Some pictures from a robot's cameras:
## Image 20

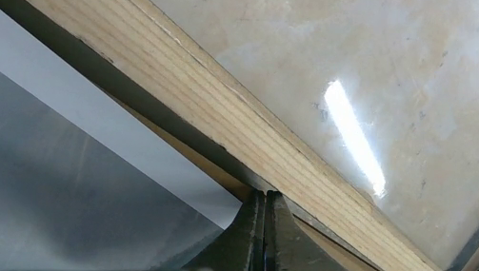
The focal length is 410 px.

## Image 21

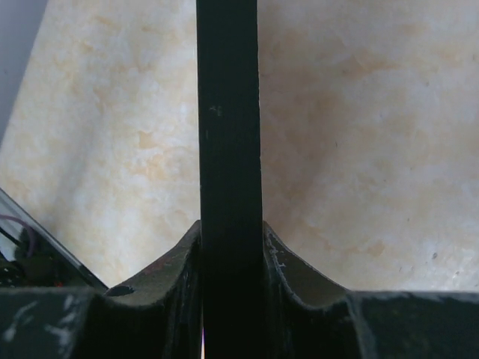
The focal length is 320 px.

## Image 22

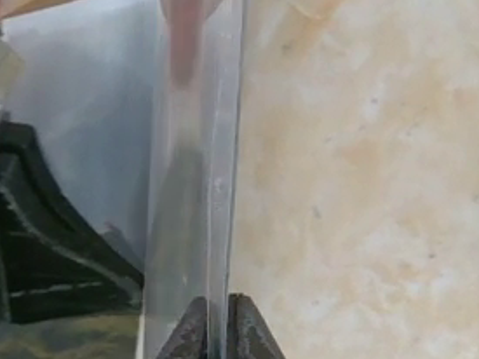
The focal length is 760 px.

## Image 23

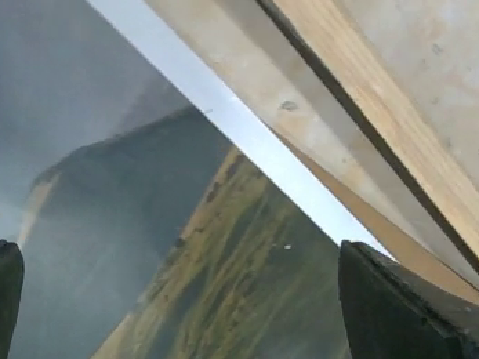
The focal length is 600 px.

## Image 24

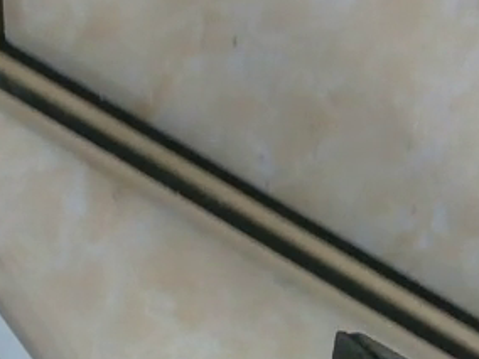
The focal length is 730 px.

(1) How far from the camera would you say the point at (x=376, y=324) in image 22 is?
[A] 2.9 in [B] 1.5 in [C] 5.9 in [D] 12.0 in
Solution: D
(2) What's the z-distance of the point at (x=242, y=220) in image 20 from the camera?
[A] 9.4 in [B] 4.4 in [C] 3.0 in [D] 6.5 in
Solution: B
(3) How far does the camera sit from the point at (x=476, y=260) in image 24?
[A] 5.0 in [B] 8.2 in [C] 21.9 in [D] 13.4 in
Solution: D
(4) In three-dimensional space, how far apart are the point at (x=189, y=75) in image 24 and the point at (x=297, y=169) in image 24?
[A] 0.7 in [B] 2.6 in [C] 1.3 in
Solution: B
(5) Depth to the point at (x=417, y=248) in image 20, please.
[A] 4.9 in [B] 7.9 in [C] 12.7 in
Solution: B
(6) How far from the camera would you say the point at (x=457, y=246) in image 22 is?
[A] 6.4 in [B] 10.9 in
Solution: B
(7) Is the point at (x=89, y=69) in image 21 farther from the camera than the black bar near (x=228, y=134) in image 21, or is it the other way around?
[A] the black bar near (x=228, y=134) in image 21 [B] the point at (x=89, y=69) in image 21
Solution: B
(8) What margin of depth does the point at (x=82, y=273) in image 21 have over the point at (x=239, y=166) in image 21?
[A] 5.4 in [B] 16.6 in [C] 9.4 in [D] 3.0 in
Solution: B
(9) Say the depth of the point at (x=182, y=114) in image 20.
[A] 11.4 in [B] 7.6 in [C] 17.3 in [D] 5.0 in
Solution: D
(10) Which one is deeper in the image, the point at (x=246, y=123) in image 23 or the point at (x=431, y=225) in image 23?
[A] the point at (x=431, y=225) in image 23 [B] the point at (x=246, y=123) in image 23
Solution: A
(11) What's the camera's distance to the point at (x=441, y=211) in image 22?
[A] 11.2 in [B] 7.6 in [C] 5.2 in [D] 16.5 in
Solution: A
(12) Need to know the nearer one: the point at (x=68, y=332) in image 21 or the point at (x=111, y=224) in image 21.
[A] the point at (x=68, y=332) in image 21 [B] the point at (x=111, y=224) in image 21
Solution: A
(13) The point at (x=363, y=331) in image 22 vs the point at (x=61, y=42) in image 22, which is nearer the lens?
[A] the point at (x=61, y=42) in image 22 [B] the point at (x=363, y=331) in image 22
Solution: B
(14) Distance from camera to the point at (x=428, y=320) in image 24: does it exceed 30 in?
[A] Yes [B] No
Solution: B
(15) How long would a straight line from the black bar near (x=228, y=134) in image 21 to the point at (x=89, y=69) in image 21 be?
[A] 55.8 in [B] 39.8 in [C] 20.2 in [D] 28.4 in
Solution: C
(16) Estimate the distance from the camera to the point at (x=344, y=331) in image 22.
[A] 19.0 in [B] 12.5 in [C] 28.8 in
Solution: B
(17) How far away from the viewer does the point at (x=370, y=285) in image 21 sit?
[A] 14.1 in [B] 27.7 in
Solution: A
